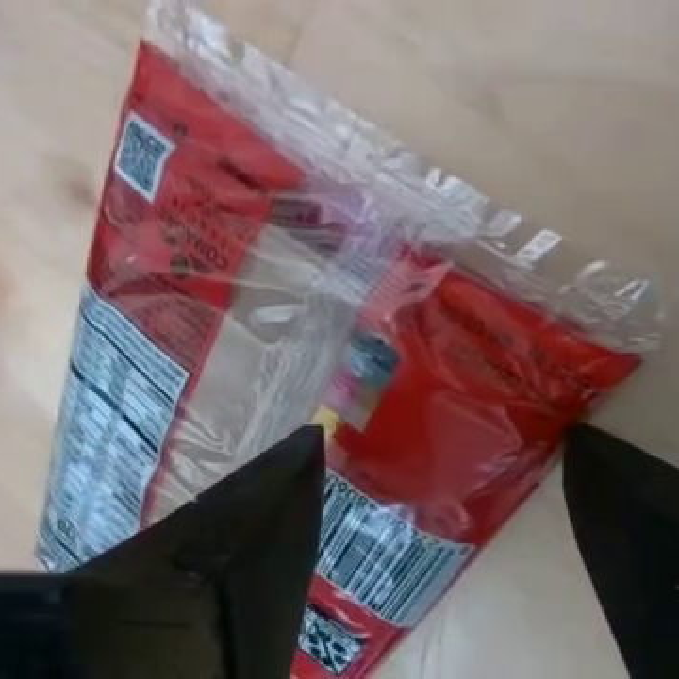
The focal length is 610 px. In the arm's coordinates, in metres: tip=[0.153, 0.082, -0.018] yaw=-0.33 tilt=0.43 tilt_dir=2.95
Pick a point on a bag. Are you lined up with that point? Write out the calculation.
Bag: at (325, 359)
Spot straight below the gripper: (441, 448)
Gap right in the image ≈ -0.015 m
Gap up in the image ≈ 0.021 m
Image right, in the arm's axes = (cos(yaw), sin(yaw)) = (cos(-0.33), sin(-0.33)) = (0.946, -0.324)
Image up, in the arm's axes = (-sin(yaw), cos(yaw)) = (0.324, 0.946)
Move = gap right · image right + gap up · image up = -0.015 · (0.946, -0.324) + 0.021 · (0.324, 0.946) = (-0.007, 0.025) m
New position = tip + move = (0.153, 0.082) + (-0.007, 0.025) = (0.146, 0.107) m
Length of the move = √((-0.007)² + 0.025²) = 0.026 m
Lined up (within 0.02 m)? 0.026 ≥ 0.02, so no
